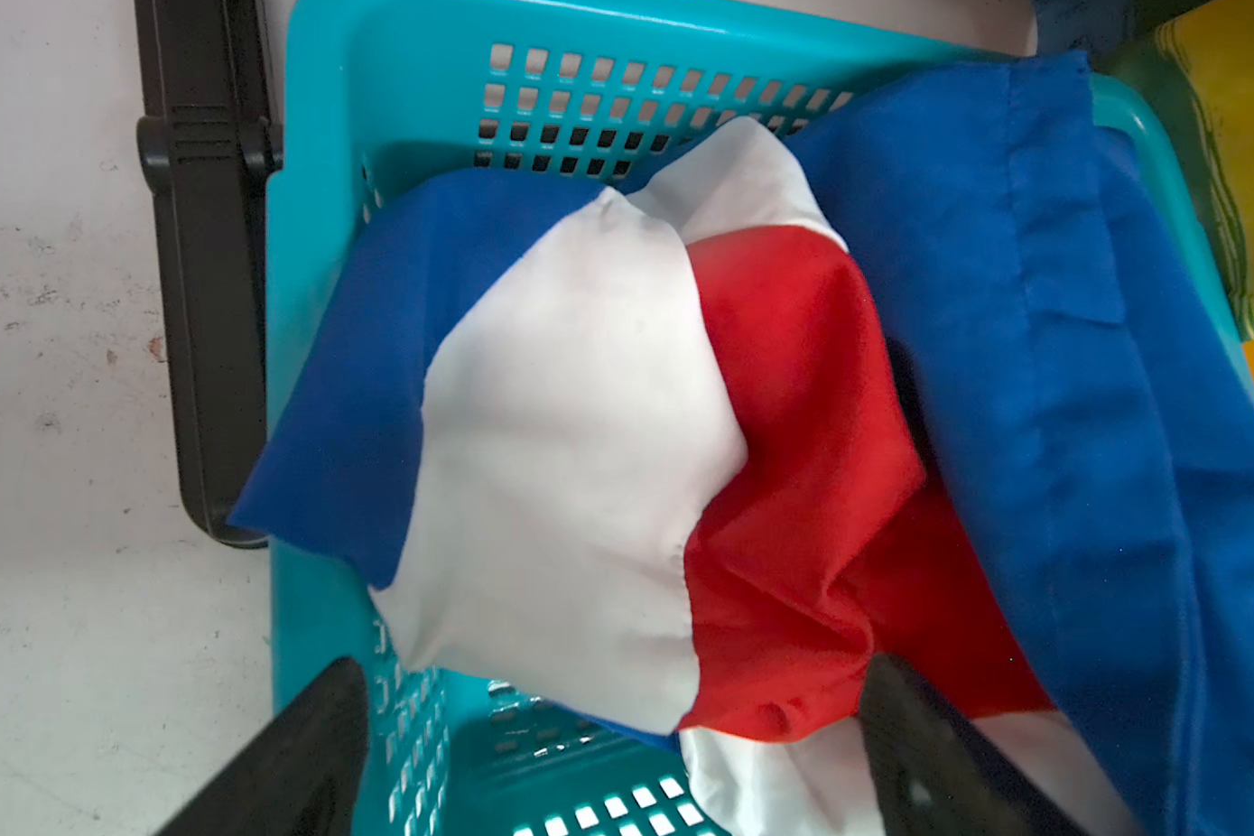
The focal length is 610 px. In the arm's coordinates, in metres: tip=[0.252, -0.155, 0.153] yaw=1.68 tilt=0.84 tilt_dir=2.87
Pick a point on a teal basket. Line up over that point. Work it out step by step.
Teal basket: pixel (457, 60)
Spot straight below the gripper: (538, 651)
Error right in the image ~ -0.027 m
Error up in the image ~ 0.145 m
Image right, in the arm's axes = (cos(yaw), sin(yaw)) = (cos(1.68), sin(1.68)) = (-0.109, 0.994)
Image up, in the arm's axes = (-sin(yaw), cos(yaw)) = (-0.994, -0.109)
Move = error right * image right + error up * image up = -0.027 * (-0.109, 0.994) + 0.145 * (-0.994, -0.109) = (-0.141, -0.043) m
Target = tip + move = (0.252, -0.155) + (-0.141, -0.043) = (0.111, -0.198) m
Distance to move = sqrt((-0.141)**2 + (-0.043)**2) = 0.147 m
Lined up already (within 0.02 m)? 0.147 >= 0.02, so no
